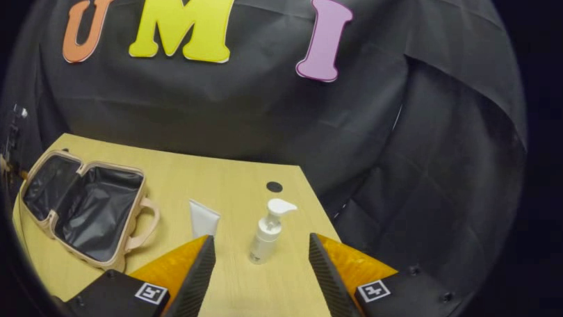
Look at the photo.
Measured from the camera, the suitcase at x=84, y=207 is 36 cm away.
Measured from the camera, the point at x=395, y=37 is 63 cm away.
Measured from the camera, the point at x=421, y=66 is 68 cm away.
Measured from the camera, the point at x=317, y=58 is 60 cm away.
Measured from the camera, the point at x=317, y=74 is 63 cm away.
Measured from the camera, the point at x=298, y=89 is 66 cm away.
